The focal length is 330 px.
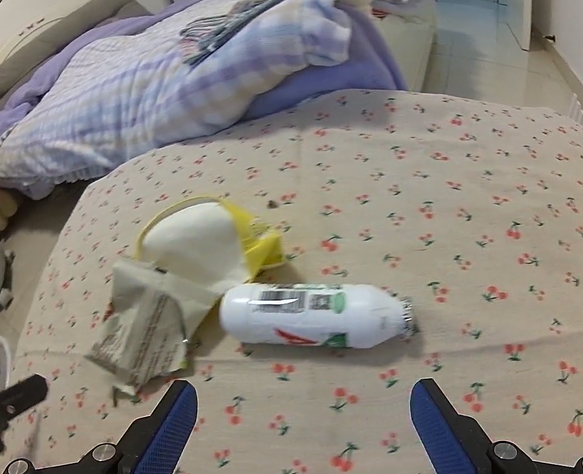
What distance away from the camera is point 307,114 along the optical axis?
15.39 inches

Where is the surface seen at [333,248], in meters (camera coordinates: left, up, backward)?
(-0.032, -0.009, -0.257)

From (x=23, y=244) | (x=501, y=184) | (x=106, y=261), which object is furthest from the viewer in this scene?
(x=23, y=244)

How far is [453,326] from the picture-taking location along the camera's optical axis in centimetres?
19.4

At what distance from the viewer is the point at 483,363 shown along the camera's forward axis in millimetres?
173

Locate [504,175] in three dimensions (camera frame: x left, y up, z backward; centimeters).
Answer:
(-20.0, 6.8, -27.1)

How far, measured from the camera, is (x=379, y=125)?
1.151 feet

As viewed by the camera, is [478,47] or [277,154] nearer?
[277,154]

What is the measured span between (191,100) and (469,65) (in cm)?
139.3

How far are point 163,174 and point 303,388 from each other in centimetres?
32.6

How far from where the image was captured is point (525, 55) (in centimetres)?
131.9

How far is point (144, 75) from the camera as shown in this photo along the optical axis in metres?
0.489

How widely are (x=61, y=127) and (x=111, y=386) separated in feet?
2.352

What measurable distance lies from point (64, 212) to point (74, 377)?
1.207 metres

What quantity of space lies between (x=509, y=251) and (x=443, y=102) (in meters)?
0.207

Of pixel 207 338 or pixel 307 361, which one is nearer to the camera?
pixel 307 361

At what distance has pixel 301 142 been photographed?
0.358 metres

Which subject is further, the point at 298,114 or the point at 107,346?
the point at 298,114

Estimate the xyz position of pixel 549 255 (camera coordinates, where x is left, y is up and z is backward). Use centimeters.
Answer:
(-20.3, -0.5, -20.7)

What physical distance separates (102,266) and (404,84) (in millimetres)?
417

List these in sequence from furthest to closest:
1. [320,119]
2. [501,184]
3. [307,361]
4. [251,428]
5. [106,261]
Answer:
[320,119], [106,261], [501,184], [307,361], [251,428]

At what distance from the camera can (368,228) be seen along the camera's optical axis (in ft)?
0.866

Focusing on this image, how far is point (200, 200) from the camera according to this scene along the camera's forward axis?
228 mm
